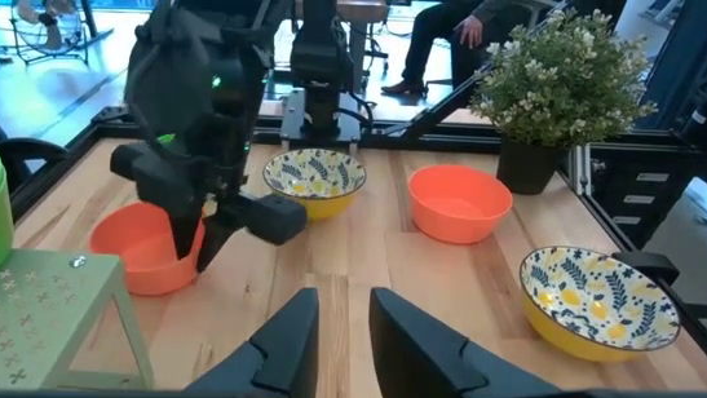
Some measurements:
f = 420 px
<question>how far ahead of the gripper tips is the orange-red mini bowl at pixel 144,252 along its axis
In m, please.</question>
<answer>0.330</answer>
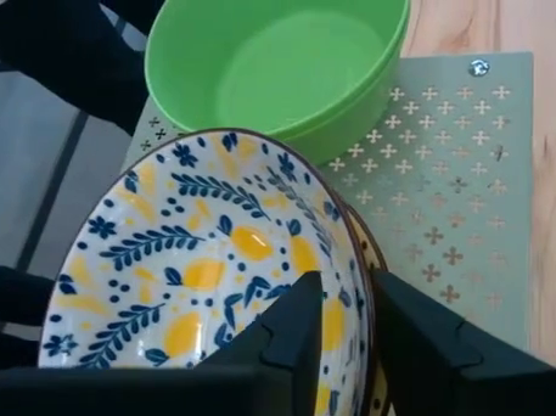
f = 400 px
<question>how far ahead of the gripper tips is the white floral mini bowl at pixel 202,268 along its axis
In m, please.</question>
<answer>0.036</answer>
